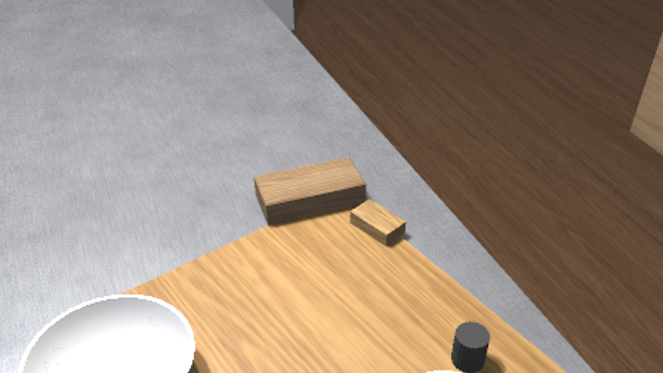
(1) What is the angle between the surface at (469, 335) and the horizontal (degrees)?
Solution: 0
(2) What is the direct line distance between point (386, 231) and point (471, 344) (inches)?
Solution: 5.9
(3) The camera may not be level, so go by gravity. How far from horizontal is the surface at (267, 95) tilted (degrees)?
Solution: 0
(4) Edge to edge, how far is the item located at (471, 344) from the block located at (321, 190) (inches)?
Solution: 7.4
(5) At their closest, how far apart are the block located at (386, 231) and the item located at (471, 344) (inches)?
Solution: 4.9
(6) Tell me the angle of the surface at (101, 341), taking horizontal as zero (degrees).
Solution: 41
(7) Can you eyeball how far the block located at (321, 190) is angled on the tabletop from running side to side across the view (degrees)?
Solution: 19
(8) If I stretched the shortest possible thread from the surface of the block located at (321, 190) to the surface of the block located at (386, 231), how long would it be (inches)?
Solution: 0.4
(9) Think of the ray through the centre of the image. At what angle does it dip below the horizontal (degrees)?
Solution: 38
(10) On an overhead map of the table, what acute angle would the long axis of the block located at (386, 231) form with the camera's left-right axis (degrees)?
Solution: 46
